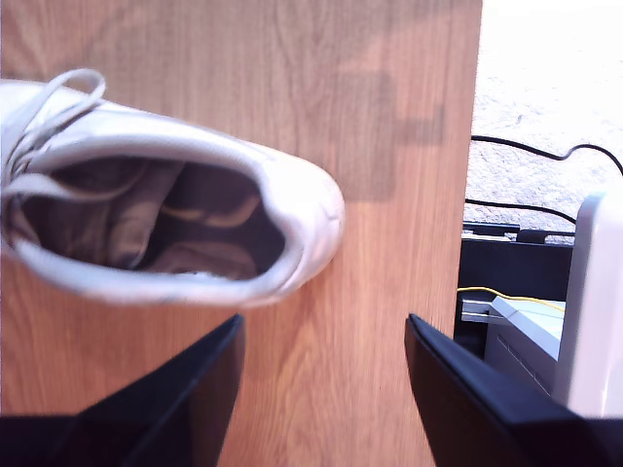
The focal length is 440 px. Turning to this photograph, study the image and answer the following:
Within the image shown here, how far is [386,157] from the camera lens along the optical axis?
10.19 inches

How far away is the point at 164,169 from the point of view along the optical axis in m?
0.22

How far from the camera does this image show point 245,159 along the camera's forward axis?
0.19m

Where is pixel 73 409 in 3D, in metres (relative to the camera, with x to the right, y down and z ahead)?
(-0.163, 0.118, 0.298)

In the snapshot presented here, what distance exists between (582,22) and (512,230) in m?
0.51

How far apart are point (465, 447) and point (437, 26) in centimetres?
22.7

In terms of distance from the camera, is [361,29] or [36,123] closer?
[36,123]

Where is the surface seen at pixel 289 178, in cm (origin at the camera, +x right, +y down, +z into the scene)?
(-1.2, -2.3, 18.6)

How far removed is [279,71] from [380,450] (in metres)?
0.24

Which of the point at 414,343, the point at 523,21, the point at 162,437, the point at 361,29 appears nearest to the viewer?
the point at 162,437

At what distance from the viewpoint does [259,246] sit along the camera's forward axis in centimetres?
25.2

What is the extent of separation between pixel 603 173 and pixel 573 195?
82mm

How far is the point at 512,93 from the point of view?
3.480ft

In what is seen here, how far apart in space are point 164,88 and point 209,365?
21.8 cm

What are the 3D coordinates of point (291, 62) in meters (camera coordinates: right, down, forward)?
(-0.015, -0.100, 0.259)

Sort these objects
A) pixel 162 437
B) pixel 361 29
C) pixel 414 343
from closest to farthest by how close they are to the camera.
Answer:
pixel 162 437 → pixel 414 343 → pixel 361 29

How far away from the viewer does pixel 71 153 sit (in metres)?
0.18

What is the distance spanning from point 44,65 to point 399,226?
240mm

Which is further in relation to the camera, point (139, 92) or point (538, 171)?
point (538, 171)

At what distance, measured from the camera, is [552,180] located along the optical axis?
1070mm

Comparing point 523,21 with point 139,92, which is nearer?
point 139,92

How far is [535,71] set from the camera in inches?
41.35

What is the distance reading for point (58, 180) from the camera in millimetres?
185
